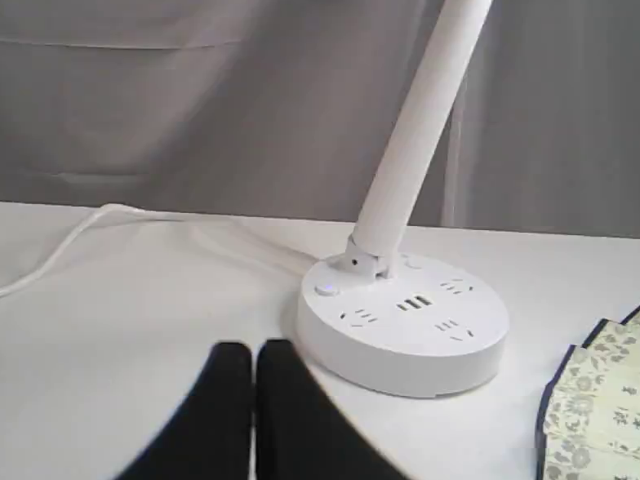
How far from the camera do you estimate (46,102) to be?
1373mm

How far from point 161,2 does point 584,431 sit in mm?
1131

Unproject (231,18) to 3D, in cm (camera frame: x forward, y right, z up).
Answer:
(135.6, -16.5, 41.5)

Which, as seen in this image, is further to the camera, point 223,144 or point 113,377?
point 223,144

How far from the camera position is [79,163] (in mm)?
1422

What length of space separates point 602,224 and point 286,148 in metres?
0.66

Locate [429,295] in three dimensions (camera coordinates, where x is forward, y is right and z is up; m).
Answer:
(0.530, 0.077, -0.039)

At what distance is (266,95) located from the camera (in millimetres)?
1407

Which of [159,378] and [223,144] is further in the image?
[223,144]

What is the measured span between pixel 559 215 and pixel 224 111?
0.70 m

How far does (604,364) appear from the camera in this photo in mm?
521

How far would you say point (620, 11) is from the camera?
1405 millimetres

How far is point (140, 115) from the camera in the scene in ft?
4.60

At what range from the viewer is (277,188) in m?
1.47

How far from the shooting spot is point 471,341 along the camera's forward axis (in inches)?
18.88

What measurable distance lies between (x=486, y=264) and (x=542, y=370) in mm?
154

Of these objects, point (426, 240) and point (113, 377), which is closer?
point (113, 377)

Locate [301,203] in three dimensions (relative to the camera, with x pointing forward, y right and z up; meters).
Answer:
(1.489, -0.037, 0.074)

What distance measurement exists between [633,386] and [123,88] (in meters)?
1.12

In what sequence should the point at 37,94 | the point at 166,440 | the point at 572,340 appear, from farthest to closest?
the point at 37,94 > the point at 572,340 > the point at 166,440

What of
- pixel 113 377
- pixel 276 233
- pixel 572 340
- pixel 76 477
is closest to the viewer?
pixel 76 477

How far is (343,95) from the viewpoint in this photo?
4.648 feet

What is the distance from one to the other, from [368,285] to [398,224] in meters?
0.05
